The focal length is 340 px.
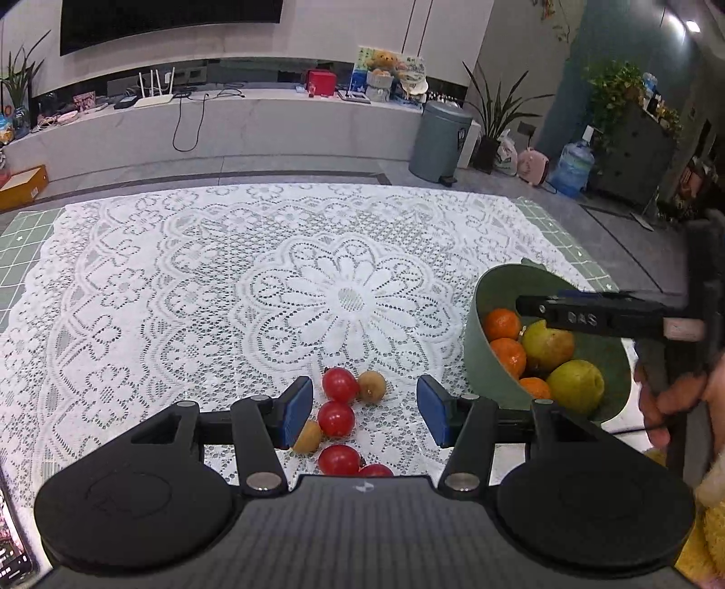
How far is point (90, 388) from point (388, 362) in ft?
0.98

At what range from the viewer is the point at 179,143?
4.413ft

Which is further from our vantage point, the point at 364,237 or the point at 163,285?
the point at 364,237

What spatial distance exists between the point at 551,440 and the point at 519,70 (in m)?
2.46

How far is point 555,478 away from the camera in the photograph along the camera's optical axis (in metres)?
0.06

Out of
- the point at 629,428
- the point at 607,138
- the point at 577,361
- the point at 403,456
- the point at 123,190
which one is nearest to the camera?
the point at 403,456

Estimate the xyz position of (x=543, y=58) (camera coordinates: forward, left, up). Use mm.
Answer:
(1614, -1237, 1678)

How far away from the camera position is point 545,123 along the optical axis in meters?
2.02

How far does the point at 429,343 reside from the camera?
35.6cm

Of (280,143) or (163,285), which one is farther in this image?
(280,143)

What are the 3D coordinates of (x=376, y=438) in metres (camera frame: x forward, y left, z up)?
(0.271, -0.011, -0.115)

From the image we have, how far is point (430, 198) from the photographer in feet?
1.96

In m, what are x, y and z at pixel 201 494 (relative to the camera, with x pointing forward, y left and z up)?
(0.052, 0.031, -0.037)

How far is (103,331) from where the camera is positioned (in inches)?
10.89

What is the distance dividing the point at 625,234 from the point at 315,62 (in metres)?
2.46

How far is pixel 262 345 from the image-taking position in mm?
315

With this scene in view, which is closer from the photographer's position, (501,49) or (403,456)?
(403,456)

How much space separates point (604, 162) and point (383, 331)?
286.2 centimetres

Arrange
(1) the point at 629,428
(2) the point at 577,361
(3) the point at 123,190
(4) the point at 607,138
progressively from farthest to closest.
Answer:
(4) the point at 607,138
(3) the point at 123,190
(1) the point at 629,428
(2) the point at 577,361

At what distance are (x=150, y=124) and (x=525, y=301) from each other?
172.2cm

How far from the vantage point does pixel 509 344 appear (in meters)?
0.32

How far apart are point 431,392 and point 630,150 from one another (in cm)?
327.3

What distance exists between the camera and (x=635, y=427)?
31.4 centimetres
